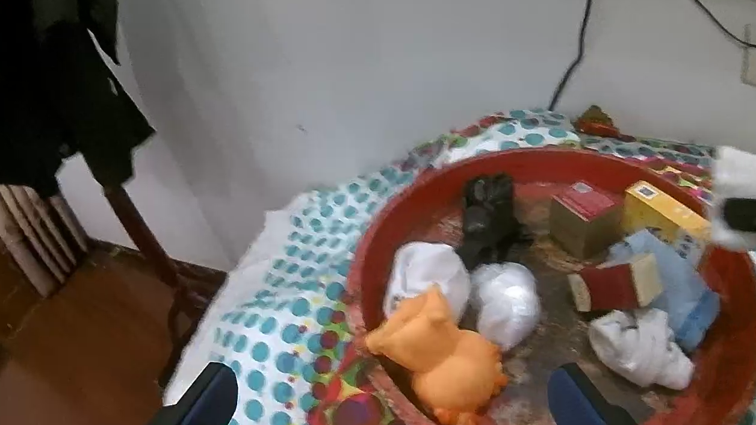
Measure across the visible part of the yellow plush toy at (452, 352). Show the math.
Actual size ~ 4.7 cm
Edges: (414, 391), (474, 331)
Size in the image = sqrt((474 - 414)**2 + (391 - 331)**2) = 85 px
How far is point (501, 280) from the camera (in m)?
0.235
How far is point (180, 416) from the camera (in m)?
0.074
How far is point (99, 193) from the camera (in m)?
1.339
